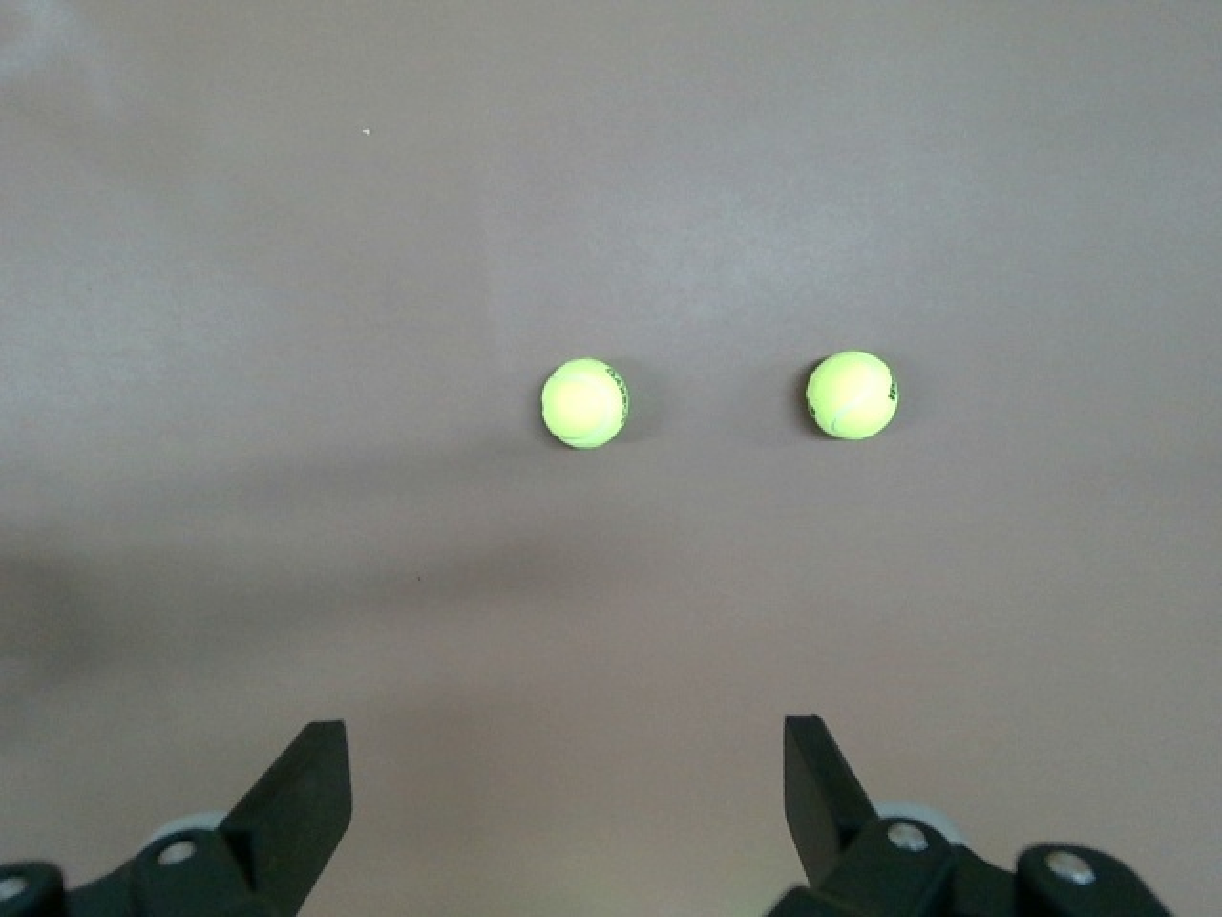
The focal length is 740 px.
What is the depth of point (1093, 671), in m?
0.637
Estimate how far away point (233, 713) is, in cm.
65.4
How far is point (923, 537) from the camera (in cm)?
61.9
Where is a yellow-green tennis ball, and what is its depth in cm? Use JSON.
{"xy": [850, 390], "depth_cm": 54.5}
